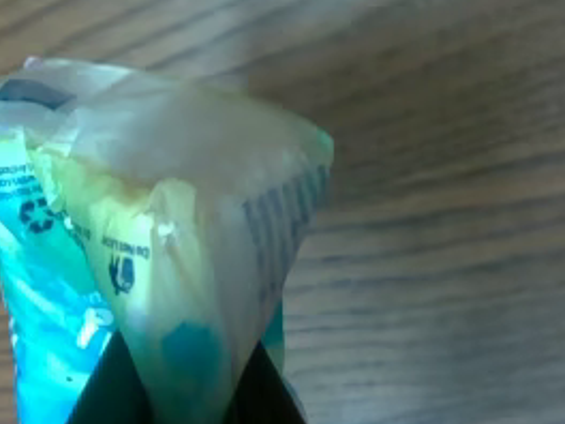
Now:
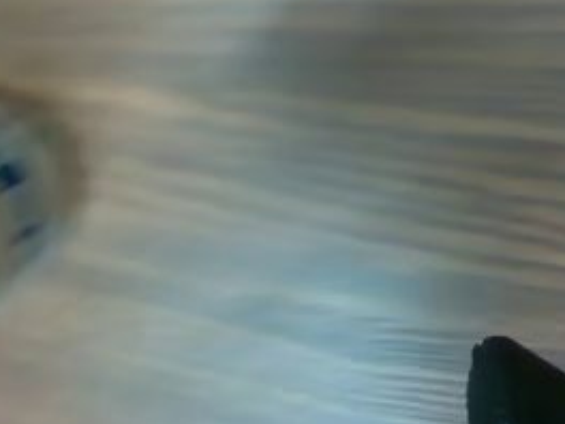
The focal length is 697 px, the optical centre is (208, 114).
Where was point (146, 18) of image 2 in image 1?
out of view
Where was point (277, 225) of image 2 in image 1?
[9, 401]
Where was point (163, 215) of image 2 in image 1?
out of view
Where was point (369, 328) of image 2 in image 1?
out of view
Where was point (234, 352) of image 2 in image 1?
out of view
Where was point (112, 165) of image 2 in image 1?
out of view
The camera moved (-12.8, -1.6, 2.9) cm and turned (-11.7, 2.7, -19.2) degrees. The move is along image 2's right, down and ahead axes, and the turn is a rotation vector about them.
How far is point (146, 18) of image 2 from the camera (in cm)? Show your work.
Same point in image 1: out of view, so can't triangulate
Estimated depth ≈ 22.1 cm
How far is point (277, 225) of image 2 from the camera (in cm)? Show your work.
Same point in image 1: (9, 401)
Lens distortion: small
Corrected for the turn = (9, 401) rotated by (11.7, -2.7, 19.2) degrees = (-74, 169)
Disparity in x = -74 − 277 = -351 px
Pixels from centre = -74 − 208 = -282 px
Depth = (focal length × move right − pixels from centre × move ahead) ÷ disparity = (697 × (-12.8) − (-282) × 2.9) ÷ (-351) = (-8921.6 − (-817.8)) ÷ (-351) = -8103.8 ÷ (-351) = 23.1 cm
